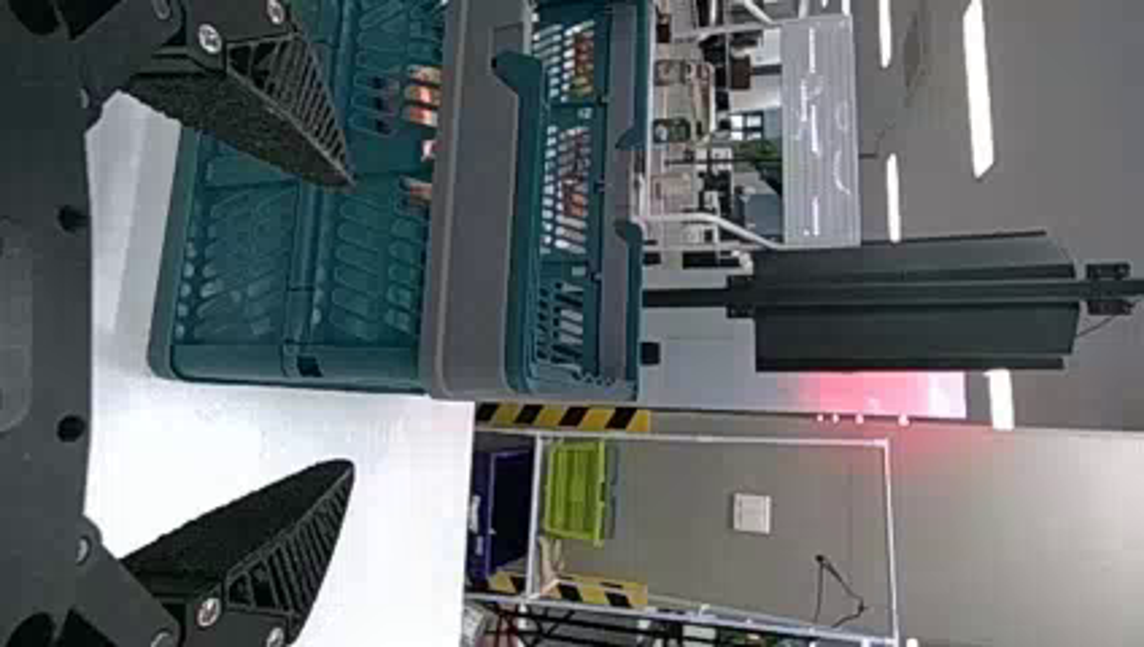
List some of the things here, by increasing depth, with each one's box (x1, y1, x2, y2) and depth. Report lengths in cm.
teal plastic basket: [148, 0, 445, 394], 34.0 cm
teal plastic basket: [499, 0, 650, 402], 61.0 cm
yellow-green plastic crate: [542, 442, 612, 547], 195.4 cm
dark blue plastic crate: [467, 448, 534, 582], 199.9 cm
white wall switch: [734, 493, 772, 534], 211.0 cm

